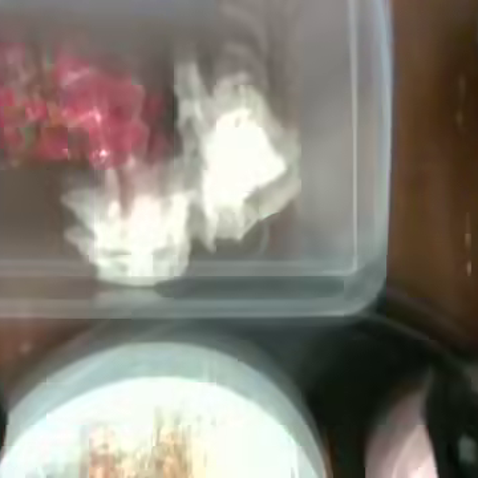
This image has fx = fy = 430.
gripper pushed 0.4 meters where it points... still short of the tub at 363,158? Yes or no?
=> no
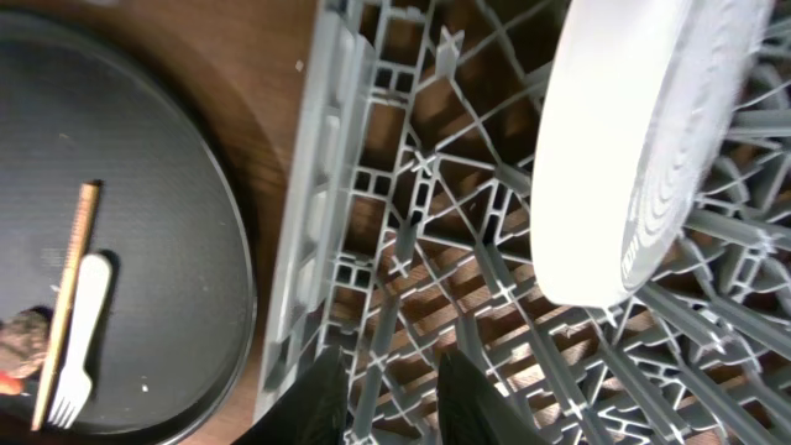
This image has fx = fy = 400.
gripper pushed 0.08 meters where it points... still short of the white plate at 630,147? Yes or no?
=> no
